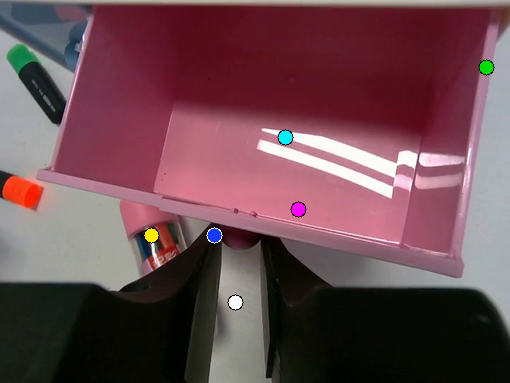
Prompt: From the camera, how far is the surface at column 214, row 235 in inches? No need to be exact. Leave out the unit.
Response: 5

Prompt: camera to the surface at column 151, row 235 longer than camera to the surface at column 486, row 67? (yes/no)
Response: Yes

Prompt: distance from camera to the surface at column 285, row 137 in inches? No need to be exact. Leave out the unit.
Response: 6

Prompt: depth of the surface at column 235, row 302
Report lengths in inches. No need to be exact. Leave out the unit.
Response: 10

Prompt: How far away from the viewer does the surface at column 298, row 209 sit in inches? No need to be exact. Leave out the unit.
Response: 6

